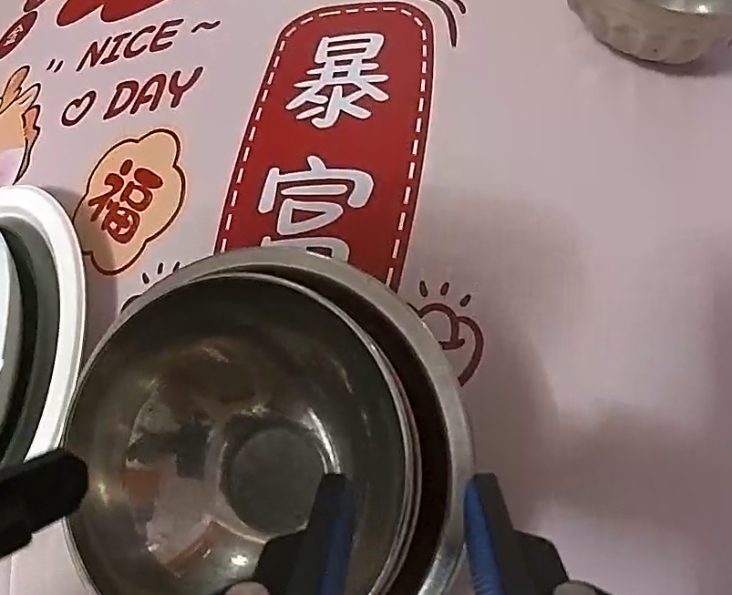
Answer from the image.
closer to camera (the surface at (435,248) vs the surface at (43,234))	surface at (435,248)
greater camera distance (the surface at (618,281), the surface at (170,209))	surface at (170,209)
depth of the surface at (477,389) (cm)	20.6
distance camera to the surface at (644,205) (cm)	21.7
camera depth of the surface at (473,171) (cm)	24.1
